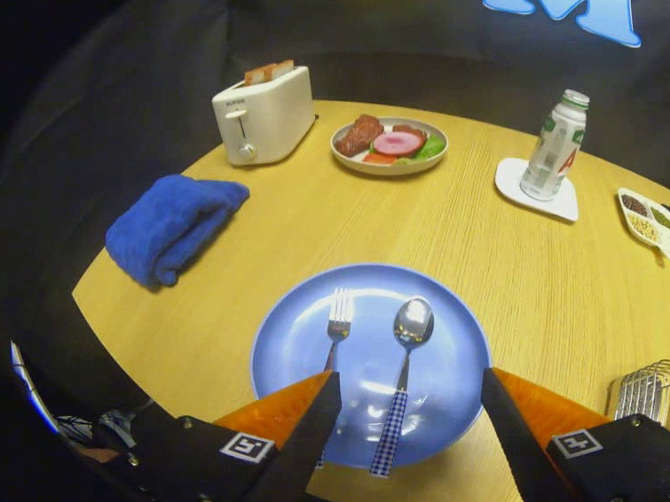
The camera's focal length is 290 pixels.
Say which is more distant from the camera: the bottle at (555, 149) or the white toaster at (264, 113). Tell me briefly. Answer: It's the white toaster.
The small divided dish at (652, 220) is how far from the camera? Tell me briefly. Answer: I'd say 26.4 cm.
So how far away from us is the point at (590, 91) in this picture? Tell me briefly. Answer: Approximately 33.1 cm.
Which one is more in the foreground, the fork at (338, 323) or the point at (562, 430)? Tell me briefly. Answer: Looks like the point at (562, 430).
Figure out the depth difference between the point at (574, 193) and the closer blue plate at (300, 331)
Tell me briefly. Answer: Close to 8.5 cm.
Which has more distance from the camera: the point at (219, 163) or the point at (355, 230)? Tell me briefly. Answer: The point at (219, 163) sits farther back.
Is the spoon at (409, 341) farther from the camera than the folded blue towel at (173, 224)? Answer: No.
